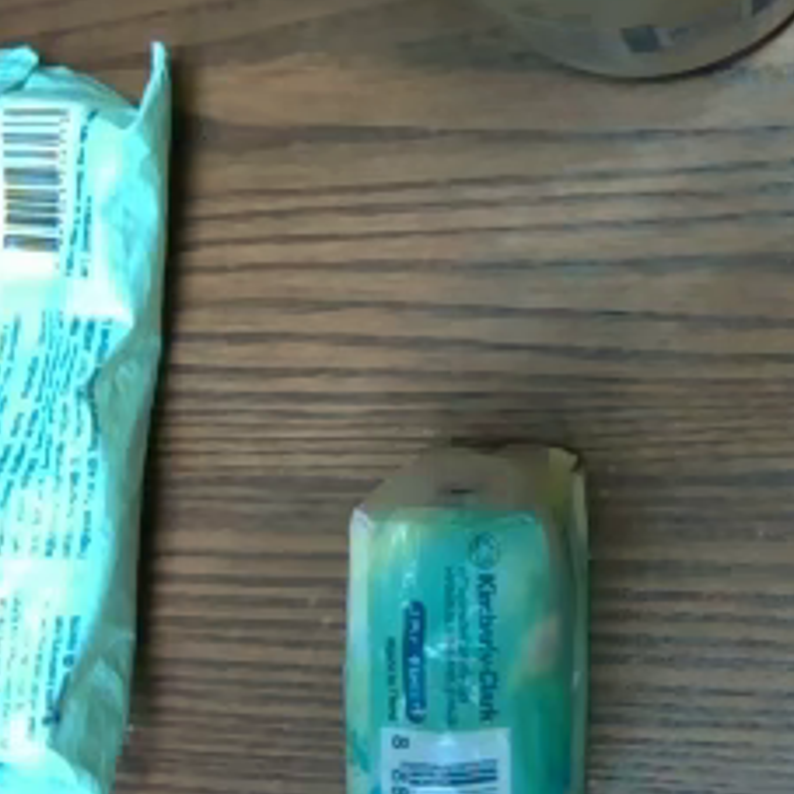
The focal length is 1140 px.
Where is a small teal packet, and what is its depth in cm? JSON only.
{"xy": [470, 652], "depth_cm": 13.9}
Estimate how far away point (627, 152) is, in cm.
18.8
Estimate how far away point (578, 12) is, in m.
0.134
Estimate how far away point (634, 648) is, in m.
0.187
